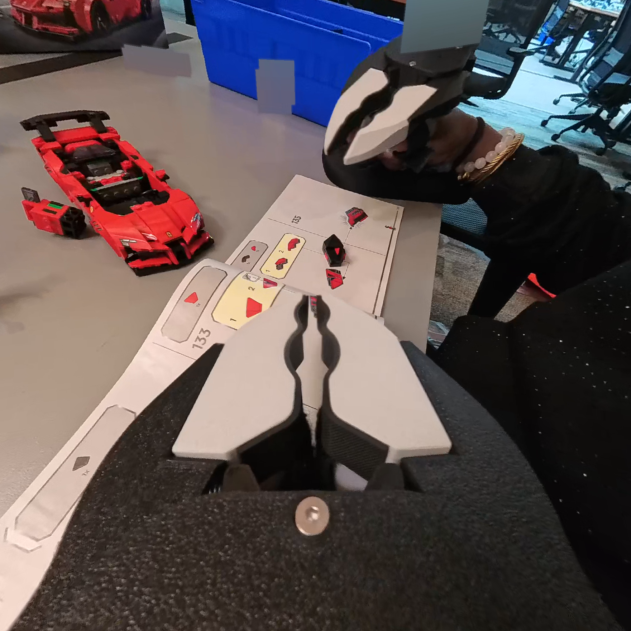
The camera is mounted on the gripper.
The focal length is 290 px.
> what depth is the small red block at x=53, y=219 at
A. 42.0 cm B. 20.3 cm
B.
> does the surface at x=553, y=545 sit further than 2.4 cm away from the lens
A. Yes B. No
A.
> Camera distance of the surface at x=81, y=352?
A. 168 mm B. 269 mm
A.
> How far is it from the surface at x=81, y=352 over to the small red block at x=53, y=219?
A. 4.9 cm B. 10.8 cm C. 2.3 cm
B.
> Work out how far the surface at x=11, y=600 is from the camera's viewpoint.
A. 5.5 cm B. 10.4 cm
B.
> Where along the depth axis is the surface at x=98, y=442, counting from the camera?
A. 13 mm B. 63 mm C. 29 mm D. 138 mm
D.
